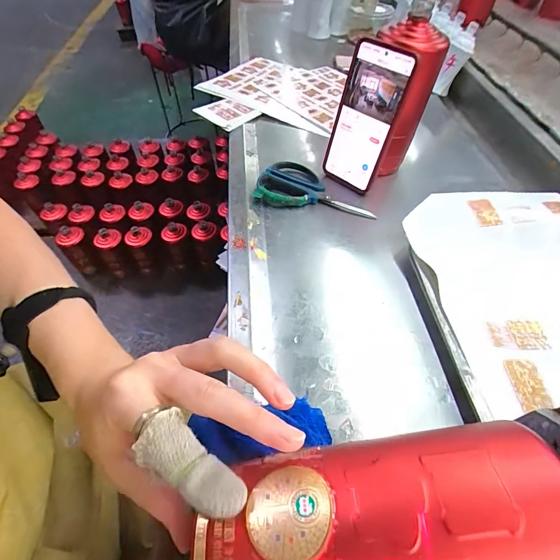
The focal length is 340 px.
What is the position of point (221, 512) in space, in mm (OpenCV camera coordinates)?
(-26, 102, 148)

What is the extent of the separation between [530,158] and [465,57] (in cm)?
26.2

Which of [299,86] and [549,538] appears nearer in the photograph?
[549,538]

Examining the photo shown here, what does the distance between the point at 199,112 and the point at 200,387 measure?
0.542 metres

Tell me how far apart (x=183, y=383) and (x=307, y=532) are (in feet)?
0.300

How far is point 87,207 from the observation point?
1.090m

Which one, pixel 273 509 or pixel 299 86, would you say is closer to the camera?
pixel 273 509

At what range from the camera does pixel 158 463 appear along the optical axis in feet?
0.537

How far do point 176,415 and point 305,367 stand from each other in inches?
6.30

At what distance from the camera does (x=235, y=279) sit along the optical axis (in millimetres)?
375

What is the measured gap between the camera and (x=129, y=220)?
1.093 m

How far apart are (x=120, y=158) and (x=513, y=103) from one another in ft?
4.046

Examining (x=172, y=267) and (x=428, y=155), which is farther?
(x=172, y=267)

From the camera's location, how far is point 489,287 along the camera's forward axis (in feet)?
1.416

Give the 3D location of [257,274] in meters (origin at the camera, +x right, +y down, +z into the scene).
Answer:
(-0.025, -0.006, 0.380)

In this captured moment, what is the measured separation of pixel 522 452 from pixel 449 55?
2.498 ft

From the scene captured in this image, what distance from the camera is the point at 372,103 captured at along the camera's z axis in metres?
0.420

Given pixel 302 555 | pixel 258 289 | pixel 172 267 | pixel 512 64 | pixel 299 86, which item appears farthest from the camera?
pixel 172 267

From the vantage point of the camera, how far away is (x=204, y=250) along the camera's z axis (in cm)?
108.2

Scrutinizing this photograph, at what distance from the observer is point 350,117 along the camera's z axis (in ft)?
1.469

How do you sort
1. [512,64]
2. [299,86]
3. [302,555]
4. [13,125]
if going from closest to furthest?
[302,555], [299,86], [512,64], [13,125]

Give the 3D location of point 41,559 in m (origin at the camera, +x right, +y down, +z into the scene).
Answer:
(-0.155, 0.182, 0.221)

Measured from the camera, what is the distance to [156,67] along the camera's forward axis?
1.477 metres
